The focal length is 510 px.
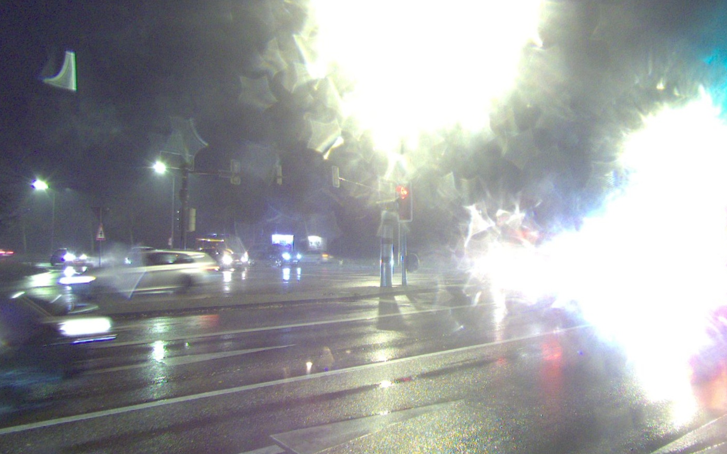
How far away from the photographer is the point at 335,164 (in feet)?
110

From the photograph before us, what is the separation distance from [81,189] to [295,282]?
70960 millimetres

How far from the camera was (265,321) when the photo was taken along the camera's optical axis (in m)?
9.46

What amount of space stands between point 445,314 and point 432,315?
0.35m

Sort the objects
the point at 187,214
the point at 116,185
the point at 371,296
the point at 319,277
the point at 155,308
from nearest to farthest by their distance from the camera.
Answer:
the point at 155,308, the point at 371,296, the point at 319,277, the point at 187,214, the point at 116,185

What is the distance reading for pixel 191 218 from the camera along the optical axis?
26.4m

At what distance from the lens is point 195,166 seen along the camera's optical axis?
88.3 feet

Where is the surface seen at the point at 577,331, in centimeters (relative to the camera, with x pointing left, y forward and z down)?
(-351, 843, 166)

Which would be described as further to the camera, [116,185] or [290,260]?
[116,185]

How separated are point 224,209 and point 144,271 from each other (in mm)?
43814

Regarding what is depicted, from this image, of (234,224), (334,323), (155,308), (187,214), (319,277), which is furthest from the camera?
(234,224)

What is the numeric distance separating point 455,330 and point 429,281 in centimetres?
888

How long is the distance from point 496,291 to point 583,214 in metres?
3.83

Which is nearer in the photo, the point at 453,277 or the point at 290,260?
the point at 453,277

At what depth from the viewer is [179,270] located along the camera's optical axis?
1659 centimetres

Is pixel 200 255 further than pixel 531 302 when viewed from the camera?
Yes

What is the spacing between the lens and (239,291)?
47.9 ft

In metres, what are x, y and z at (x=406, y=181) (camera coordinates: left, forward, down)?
(-1.44, 17.21, -1.46)

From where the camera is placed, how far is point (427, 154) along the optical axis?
17.4 m

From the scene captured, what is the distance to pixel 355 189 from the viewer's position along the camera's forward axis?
49.4 m

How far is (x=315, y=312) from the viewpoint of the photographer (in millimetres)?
10650

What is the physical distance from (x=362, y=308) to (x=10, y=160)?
3253 cm

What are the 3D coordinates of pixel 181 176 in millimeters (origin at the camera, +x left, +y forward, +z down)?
(9248, 26085, -2481)
